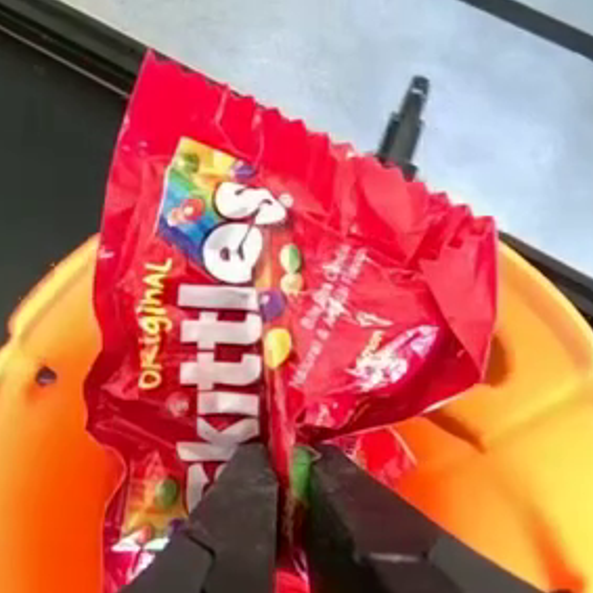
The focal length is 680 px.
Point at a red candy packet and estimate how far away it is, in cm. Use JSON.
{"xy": [298, 273], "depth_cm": 11.2}
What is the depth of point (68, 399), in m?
0.189
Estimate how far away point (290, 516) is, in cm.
9.6
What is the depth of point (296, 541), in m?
0.098
